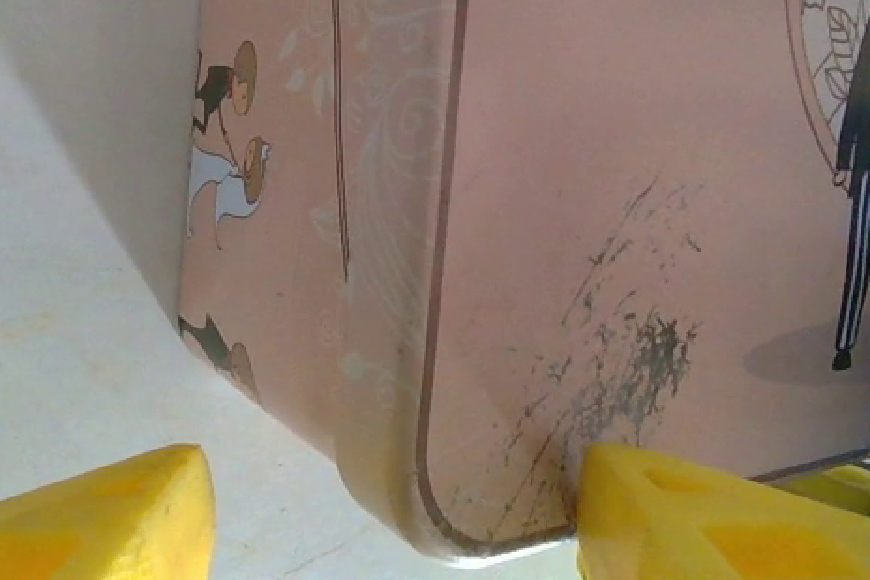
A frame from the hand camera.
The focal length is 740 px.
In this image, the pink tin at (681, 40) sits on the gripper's right.
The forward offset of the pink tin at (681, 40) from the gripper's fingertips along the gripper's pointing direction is 3.7 centimeters.
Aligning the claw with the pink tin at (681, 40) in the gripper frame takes 4.1 centimeters right and 4.8 centimeters up.
